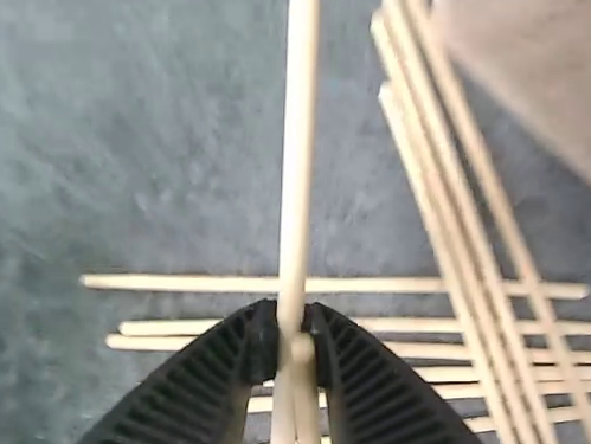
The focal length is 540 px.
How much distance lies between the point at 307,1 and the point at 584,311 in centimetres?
18.1

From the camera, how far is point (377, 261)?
0.731 feet

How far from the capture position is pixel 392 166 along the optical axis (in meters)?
0.217

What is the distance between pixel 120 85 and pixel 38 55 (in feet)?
0.109

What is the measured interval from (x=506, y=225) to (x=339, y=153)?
2.95 inches

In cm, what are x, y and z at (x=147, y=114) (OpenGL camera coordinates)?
(-5.9, 4.3, -21.7)

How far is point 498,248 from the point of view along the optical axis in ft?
0.724

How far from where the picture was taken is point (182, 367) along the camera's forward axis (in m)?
0.105

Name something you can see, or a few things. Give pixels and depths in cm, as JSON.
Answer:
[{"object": "loose chopsticks", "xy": [461, 242], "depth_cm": 21.8}]

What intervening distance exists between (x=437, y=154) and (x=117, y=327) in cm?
15.0

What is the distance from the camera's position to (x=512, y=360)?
0.225 meters

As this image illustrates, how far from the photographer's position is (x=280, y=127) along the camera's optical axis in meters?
0.217

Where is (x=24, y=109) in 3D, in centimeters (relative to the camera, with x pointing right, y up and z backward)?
(-10.7, 4.5, -21.8)

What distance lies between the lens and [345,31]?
21.0 centimetres

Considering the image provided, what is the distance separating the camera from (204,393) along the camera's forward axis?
99 mm
